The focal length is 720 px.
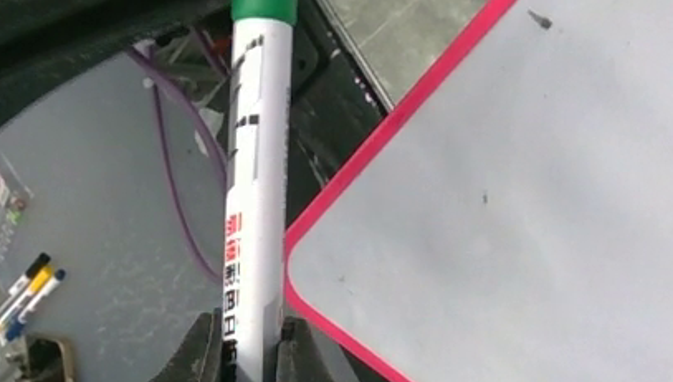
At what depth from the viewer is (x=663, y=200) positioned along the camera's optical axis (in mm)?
239

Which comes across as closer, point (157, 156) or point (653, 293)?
point (653, 293)

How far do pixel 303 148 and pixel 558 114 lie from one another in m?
0.28

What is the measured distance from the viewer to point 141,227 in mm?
609

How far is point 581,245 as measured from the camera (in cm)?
25.2

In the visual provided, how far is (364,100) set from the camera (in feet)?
1.53

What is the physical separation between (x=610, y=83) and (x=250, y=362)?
16.0 centimetres

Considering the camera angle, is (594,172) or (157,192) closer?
(594,172)

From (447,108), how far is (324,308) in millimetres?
96

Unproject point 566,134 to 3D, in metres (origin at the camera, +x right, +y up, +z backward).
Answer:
(0.072, 0.018, -0.235)

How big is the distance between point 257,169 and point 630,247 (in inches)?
6.83

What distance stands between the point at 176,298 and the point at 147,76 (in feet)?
0.60

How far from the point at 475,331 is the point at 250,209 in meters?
0.18

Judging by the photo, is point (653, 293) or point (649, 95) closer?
point (649, 95)

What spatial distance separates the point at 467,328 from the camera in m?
0.28

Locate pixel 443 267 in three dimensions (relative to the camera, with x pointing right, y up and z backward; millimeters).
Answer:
(39, -28, -267)

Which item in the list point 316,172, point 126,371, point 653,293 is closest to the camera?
point 653,293

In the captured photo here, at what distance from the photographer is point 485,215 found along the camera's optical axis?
0.25 m

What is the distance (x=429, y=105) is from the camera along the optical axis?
24.0cm

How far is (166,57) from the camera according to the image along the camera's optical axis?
56.3 cm

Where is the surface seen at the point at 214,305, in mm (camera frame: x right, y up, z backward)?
(-97, -90, -556)

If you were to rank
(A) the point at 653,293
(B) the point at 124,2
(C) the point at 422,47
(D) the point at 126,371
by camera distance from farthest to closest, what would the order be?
(D) the point at 126,371, (C) the point at 422,47, (A) the point at 653,293, (B) the point at 124,2

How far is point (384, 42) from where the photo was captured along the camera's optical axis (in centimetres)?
46.0
